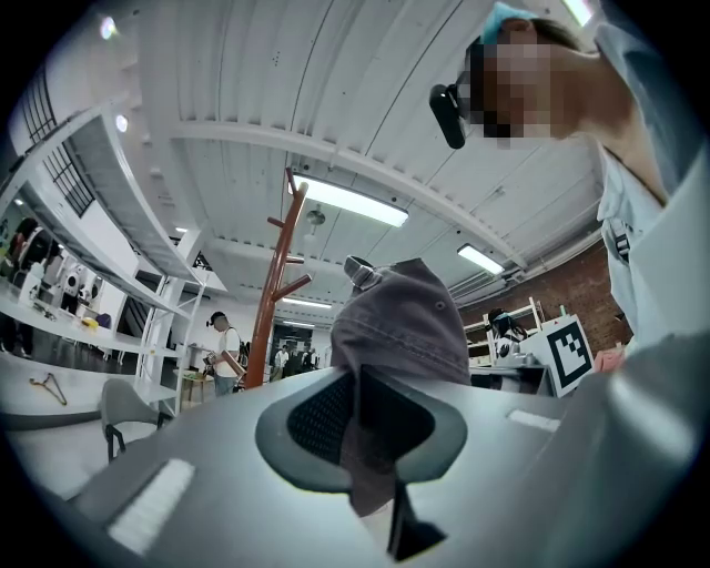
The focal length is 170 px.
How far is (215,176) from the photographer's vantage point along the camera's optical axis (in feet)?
4.861

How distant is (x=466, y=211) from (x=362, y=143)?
1.584 metres

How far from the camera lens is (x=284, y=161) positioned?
1441mm

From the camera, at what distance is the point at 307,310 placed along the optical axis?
452.3 centimetres

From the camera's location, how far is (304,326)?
192.43 inches

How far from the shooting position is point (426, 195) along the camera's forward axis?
1.560m

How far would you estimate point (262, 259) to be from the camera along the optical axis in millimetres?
2713

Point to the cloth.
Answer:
[404,324]

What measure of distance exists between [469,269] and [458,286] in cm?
58.4

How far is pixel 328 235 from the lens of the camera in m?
2.506

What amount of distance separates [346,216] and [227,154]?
1.610m

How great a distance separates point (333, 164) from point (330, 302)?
371.7 centimetres

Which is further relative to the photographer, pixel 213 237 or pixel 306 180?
pixel 213 237

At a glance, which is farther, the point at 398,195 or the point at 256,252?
the point at 256,252

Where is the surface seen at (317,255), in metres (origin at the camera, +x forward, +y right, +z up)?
(2.993, -0.681, 0.489)

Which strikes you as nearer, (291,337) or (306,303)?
(306,303)

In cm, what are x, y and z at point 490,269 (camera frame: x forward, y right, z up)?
(238.2, 229.2, 22.7)

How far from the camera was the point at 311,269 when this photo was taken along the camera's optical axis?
3.089 m

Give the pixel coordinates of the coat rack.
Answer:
(270,294)
